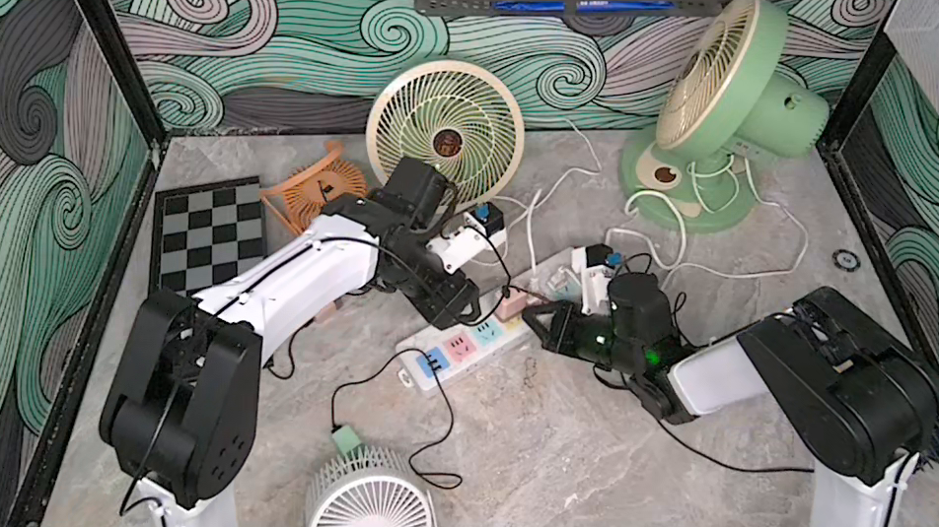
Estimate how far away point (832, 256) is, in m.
1.07
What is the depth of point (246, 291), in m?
0.54
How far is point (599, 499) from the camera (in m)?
0.85
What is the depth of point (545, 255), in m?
1.04
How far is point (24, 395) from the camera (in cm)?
91.1
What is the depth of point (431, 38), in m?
1.14
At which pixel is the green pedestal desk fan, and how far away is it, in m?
(734, 98), 0.878 m
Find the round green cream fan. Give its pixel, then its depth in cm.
(465, 122), 103.4 cm
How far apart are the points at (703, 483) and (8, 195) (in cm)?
91.5
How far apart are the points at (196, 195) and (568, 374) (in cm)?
61.3
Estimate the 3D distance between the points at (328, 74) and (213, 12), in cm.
20.8
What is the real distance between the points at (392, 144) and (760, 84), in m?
0.50
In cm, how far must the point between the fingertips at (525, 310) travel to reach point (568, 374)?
10.0
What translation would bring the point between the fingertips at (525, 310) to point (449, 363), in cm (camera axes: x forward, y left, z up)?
-4.1, 10.2, -6.2
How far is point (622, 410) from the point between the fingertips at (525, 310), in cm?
17.6
